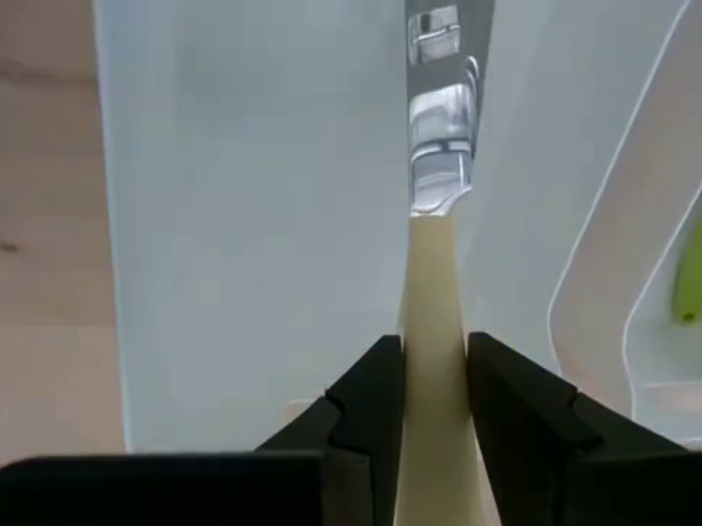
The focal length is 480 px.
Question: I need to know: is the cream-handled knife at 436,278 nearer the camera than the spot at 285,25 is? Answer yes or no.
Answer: yes

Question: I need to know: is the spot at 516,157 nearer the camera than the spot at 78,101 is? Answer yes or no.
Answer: no

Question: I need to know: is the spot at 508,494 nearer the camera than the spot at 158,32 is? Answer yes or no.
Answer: yes

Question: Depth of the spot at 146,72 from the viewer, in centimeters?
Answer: 15.4

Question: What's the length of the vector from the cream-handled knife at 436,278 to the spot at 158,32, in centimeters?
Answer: 11.7

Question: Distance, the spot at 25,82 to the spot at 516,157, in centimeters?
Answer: 17.2

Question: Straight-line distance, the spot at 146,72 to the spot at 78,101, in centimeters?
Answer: 2.4

